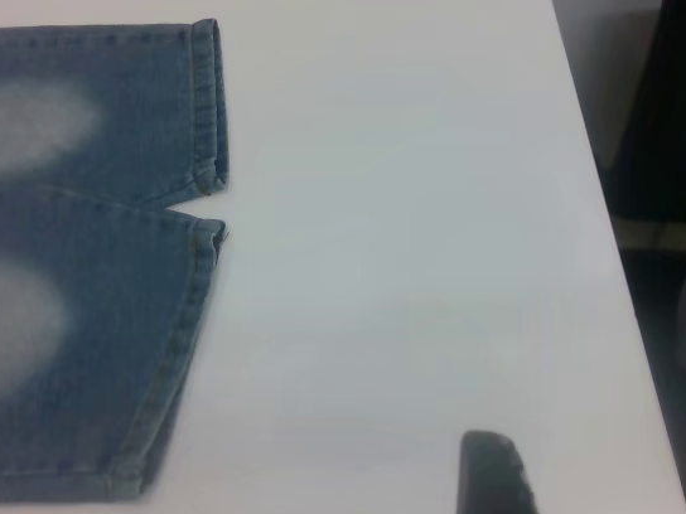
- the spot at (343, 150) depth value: 53 centimetres
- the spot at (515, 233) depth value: 48 centimetres
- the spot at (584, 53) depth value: 98 centimetres
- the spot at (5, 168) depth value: 53 centimetres
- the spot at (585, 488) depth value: 39 centimetres
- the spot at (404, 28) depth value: 60 centimetres
